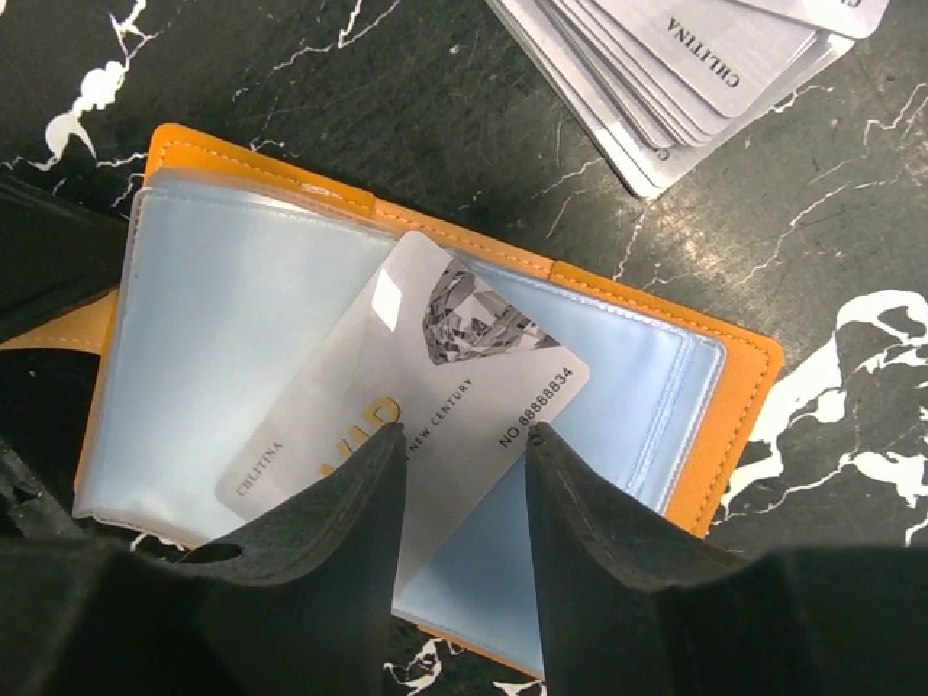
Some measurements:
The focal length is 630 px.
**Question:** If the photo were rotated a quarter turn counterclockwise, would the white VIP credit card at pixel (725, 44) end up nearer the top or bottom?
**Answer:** top

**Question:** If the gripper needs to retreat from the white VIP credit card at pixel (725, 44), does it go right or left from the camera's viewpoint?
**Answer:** left

